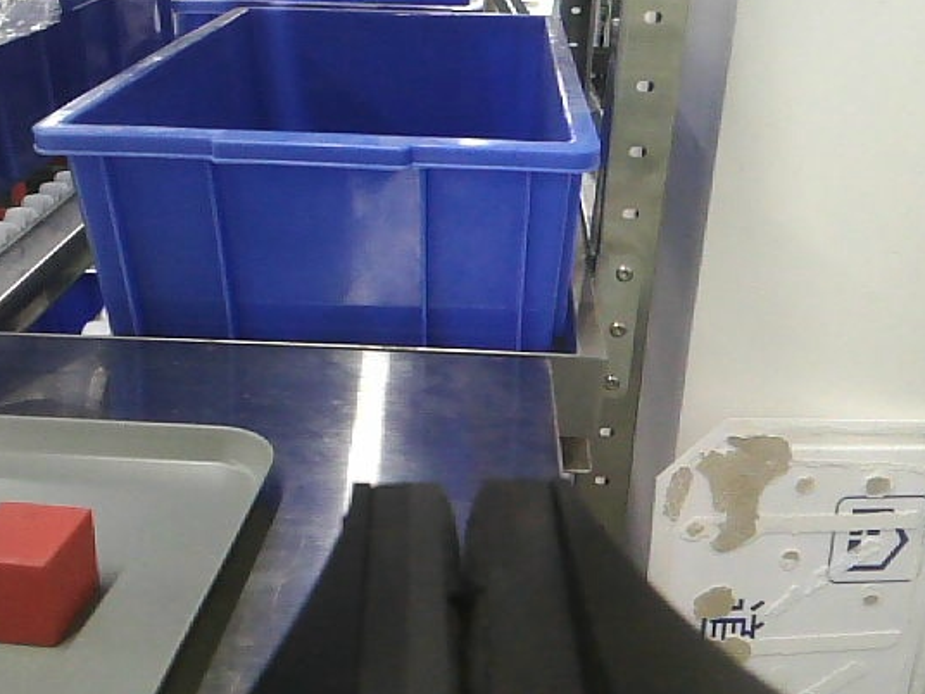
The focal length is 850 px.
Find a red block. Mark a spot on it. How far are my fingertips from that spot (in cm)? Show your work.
Where the fingertips would meet: at (459, 519), depth ≈ 12.0 cm
Red block: at (23, 570), depth ≈ 29.1 cm
Forward = object depth - fingertip depth = 29.1 - 12.0 = 17.1 cm
Right of the fingertips ≈ -14.7 cm
Down from the fingertips ≈ 5.9 cm
Total distance = √(forward² + right² + down²) = √(17.1² + (-14.7)² + 5.9²) = 23.3 cm
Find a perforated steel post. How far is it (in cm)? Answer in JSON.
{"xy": [641, 183], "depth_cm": 67.4}
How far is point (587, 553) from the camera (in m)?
0.096
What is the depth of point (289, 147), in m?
0.517
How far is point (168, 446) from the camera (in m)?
0.423
